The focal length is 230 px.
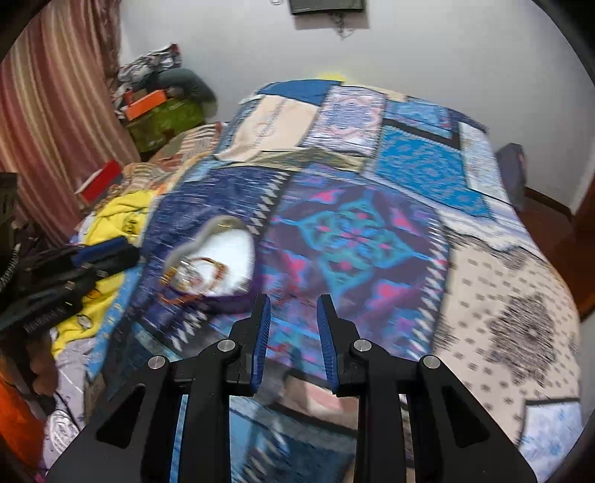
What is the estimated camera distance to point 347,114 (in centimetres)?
52.4

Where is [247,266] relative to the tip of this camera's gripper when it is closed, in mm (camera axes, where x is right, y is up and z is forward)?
(-40, 18, 74)

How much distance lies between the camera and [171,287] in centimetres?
19.0

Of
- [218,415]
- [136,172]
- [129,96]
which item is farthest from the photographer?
[129,96]

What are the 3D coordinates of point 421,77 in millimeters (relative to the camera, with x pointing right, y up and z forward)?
(718, 919, 843)

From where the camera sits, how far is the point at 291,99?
21.85 inches

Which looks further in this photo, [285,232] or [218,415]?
[285,232]

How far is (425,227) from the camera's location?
22.3cm

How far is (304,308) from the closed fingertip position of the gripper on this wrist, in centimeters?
7.6

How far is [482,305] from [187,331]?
0.288 m

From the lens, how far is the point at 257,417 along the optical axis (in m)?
0.142

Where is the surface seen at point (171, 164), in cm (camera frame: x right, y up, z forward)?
(-51.7, 35.3, 86.2)

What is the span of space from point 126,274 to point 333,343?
0.299 meters

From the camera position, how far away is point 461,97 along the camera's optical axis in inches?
31.84

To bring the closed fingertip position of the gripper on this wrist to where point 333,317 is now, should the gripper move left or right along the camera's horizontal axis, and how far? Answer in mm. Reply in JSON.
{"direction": "right", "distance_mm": 18}

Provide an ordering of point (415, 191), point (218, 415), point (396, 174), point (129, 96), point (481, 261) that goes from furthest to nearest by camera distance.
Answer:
point (129, 96)
point (396, 174)
point (415, 191)
point (481, 261)
point (218, 415)

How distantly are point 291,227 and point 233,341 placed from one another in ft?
0.573

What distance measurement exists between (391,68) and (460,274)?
1.278 metres

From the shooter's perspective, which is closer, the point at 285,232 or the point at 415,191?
the point at 285,232

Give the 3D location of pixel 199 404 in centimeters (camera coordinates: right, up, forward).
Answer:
(-2.6, -4.5, 5.0)

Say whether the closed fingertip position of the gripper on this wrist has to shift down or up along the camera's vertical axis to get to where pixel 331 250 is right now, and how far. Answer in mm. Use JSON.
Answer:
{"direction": "up", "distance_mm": 31}

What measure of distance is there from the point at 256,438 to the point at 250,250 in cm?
16.8

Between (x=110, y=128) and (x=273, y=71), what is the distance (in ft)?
4.135

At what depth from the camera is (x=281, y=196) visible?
266mm

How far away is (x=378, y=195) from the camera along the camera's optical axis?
0.257 metres

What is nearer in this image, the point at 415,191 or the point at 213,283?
the point at 213,283

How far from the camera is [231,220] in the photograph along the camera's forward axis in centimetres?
24.0
